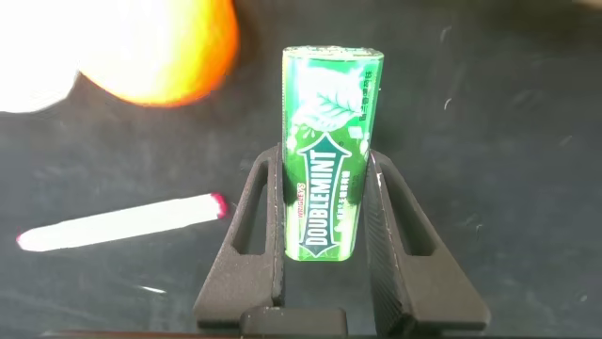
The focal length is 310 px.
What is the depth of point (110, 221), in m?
0.211
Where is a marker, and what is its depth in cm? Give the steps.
Position in the image: (176, 213)
Endpoints: (119, 210), (125, 238)
Size in the image = sqrt((125 - 119)**2 + (238 - 210)**2) = 29 px
True size ~ 2.0 cm
Distance = focal length * true size / size in the image = 310 * 2.0 / 29 = 21.4 cm
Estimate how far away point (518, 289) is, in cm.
22.5
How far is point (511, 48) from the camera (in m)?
0.168
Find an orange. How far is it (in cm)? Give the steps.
Position in the image: (160, 43)
Endpoints: (81, 53), (235, 53)
Size in the image = 235 - 81 = 154 px
True size ~ 6.3 cm
Distance = focal length * true size / size in the image = 310 * 6.3 / 154 = 12.7 cm
